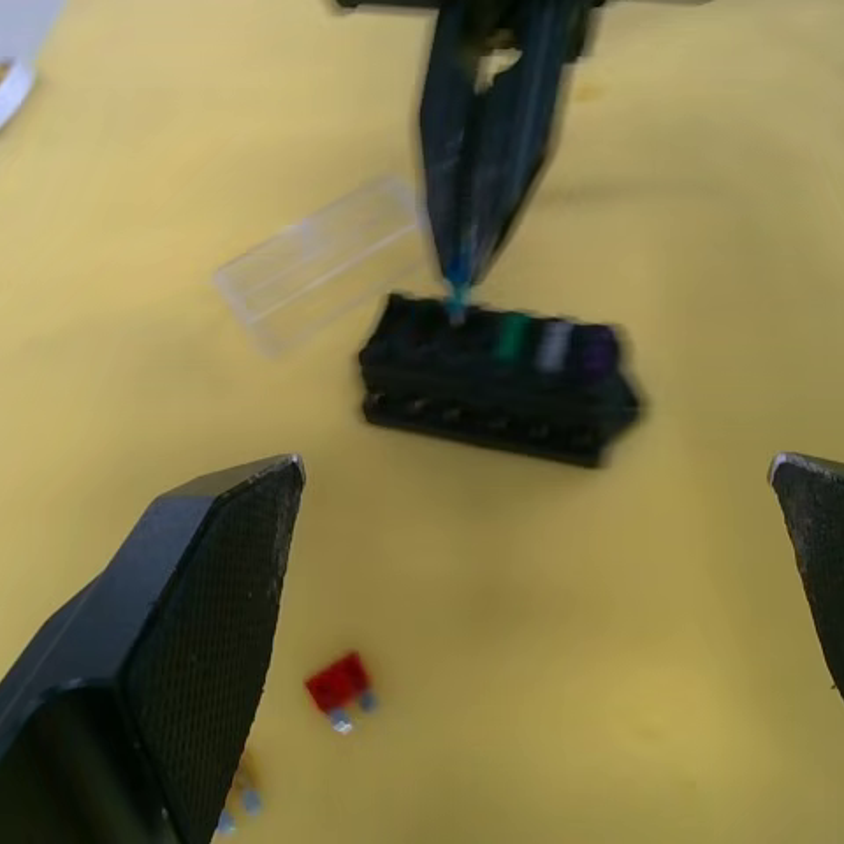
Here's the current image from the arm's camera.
Q: How wide is the box located at [500, 378] from the gripper's point of view?
A: 48 mm.
Q: Please estimate the real-world length of the box located at [500, 378], taking its longest visible dimension.
A: 101 mm.
Q: What's the as-the-crow-flies distance from the box located at [500, 378] to the red fuse located at [341, 684]?
A: 109 mm.
